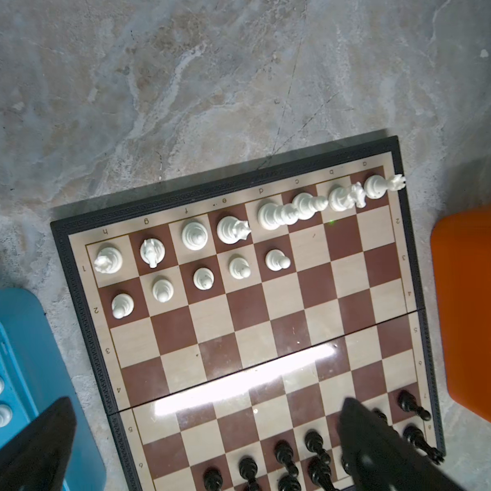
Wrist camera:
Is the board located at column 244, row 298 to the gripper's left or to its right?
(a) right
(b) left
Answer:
(a) right
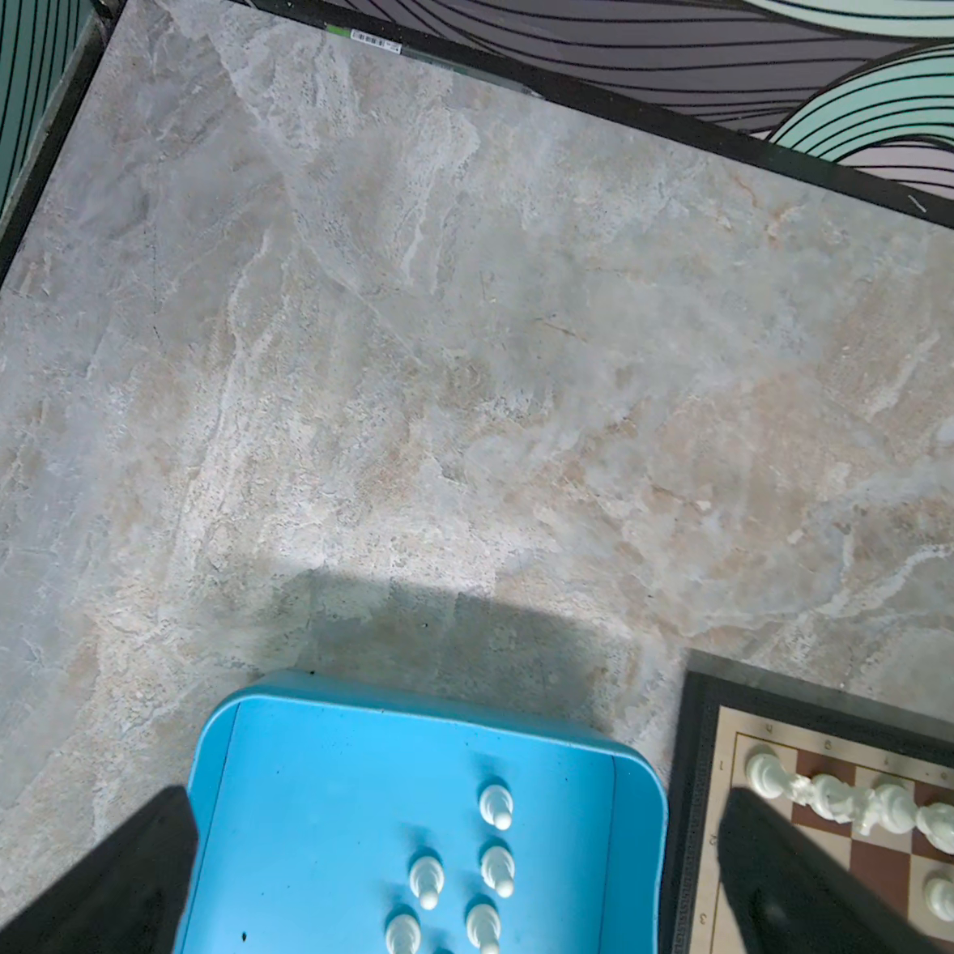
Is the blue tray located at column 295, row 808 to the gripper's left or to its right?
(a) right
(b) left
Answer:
(b) left
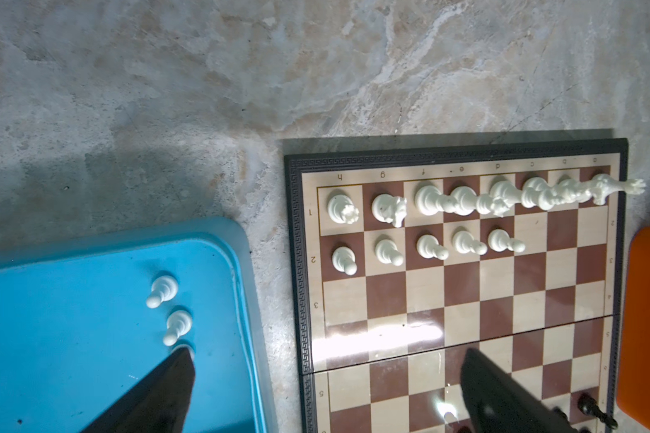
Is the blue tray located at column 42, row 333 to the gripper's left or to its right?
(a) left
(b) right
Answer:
(a) left
